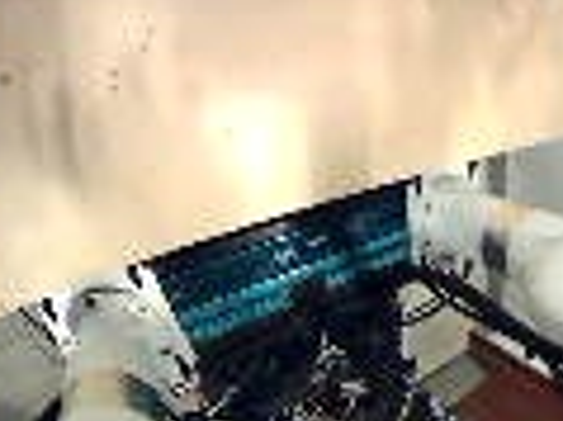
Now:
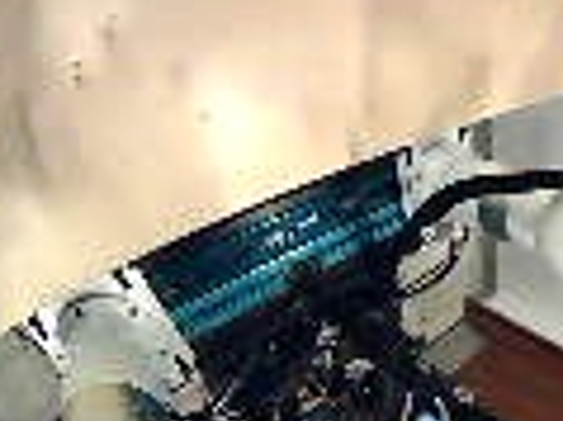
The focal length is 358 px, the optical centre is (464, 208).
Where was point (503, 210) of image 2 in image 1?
[504, 249]
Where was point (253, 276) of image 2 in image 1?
[257, 290]
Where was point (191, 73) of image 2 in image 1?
[218, 93]
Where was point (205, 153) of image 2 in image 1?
[225, 168]
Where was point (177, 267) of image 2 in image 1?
[184, 273]
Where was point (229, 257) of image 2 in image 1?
[236, 270]
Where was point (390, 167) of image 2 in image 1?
[399, 196]
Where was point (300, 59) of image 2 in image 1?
[320, 88]
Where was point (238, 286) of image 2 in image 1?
[243, 297]
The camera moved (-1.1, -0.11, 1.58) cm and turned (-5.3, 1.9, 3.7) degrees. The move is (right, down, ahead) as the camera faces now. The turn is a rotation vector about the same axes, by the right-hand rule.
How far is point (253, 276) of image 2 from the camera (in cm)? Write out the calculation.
Match in image 1: (257, 290)
Lens distortion: too large to triangulate
Estimated depth ≈ 37.3 cm
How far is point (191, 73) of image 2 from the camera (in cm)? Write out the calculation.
Match in image 1: (218, 93)
Lens distortion: too large to triangulate
Estimated depth ≈ 23.4 cm
